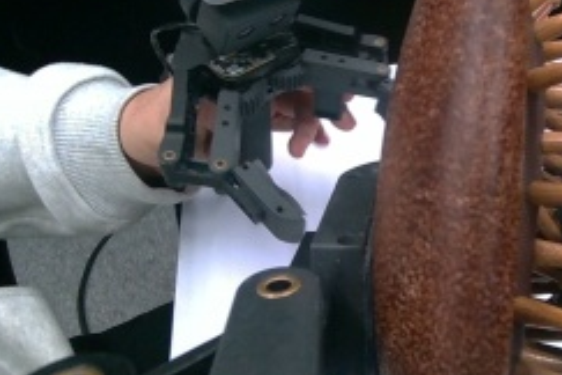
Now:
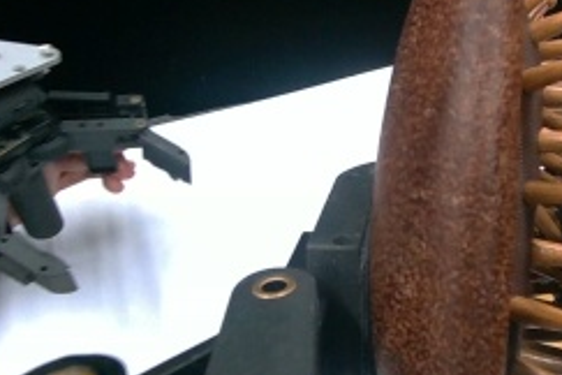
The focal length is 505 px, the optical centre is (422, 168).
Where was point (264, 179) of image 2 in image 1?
hidden
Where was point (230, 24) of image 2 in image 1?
[390, 8]
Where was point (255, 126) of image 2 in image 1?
hidden
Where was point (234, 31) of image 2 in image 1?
[393, 15]
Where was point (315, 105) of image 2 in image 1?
hidden
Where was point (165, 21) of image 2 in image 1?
[333, 0]
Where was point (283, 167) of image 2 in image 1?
hidden
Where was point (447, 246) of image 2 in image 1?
moved
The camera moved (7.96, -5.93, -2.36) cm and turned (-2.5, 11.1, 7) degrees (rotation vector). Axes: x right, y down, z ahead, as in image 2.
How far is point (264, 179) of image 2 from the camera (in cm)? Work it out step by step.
In image 1: hidden, so can't triangulate
Depth by eye ≈ 47.8 cm
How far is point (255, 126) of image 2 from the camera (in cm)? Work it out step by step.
In image 1: hidden, so can't triangulate
Depth by eye ≈ 52.9 cm
